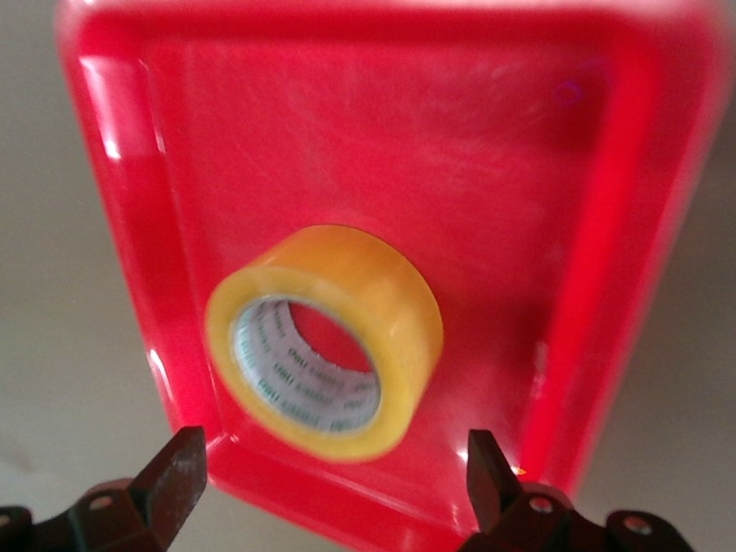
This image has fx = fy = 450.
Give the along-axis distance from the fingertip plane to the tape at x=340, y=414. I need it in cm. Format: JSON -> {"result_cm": 7}
